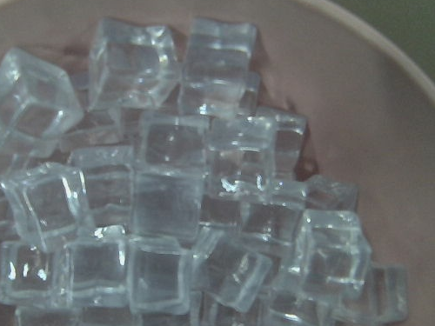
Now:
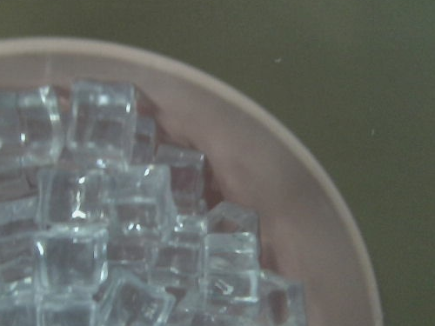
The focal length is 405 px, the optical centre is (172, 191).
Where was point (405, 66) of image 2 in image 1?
out of view
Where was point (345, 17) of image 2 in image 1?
out of view
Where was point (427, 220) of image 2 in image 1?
out of view
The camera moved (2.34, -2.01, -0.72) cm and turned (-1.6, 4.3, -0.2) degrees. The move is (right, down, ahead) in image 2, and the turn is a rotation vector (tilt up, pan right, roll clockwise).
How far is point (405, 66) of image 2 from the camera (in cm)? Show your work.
Match in image 1: out of view, so can't triangulate
Estimated depth ≈ 23.2 cm
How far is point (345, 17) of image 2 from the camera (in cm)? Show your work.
Match in image 1: out of view, so can't triangulate
Estimated depth ≈ 22.4 cm
